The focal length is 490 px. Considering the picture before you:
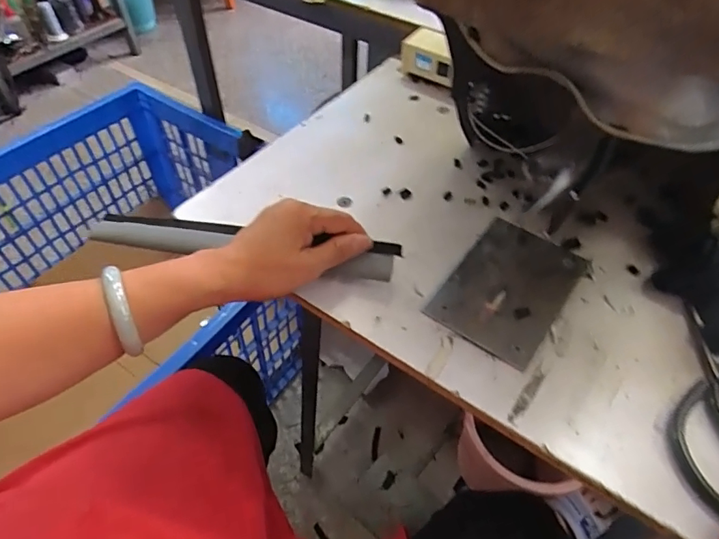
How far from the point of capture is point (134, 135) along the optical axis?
117.7 centimetres

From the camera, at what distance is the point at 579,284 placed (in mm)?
428

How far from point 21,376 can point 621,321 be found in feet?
1.48

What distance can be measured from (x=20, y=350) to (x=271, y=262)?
0.576 ft

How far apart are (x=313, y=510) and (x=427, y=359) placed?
70.4cm

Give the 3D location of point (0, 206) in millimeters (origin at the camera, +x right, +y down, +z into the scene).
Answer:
(-722, -128, 983)

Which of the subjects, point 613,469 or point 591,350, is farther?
point 591,350

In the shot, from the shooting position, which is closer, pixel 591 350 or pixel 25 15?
pixel 591 350

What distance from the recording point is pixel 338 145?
0.56 m

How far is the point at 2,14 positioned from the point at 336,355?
1659mm

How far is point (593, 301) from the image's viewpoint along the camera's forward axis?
0.42m

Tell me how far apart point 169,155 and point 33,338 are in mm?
982

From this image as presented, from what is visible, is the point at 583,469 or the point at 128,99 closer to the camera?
the point at 583,469

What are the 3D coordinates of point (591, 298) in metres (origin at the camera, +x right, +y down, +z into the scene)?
(0.200, 0.025, 0.421)

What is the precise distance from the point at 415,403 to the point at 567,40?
0.89m

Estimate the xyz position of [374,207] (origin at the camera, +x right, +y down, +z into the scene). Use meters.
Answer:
(0.015, -0.062, 0.491)

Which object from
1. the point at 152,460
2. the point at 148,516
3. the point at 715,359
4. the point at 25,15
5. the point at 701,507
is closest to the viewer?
the point at 701,507

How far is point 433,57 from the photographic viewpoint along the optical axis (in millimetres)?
603

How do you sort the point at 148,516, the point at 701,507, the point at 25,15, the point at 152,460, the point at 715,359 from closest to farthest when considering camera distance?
1. the point at 701,507
2. the point at 715,359
3. the point at 148,516
4. the point at 152,460
5. the point at 25,15

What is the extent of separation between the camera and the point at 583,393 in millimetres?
361

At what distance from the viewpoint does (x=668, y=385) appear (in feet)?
1.20

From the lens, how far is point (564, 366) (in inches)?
14.81

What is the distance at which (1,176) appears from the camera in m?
0.97
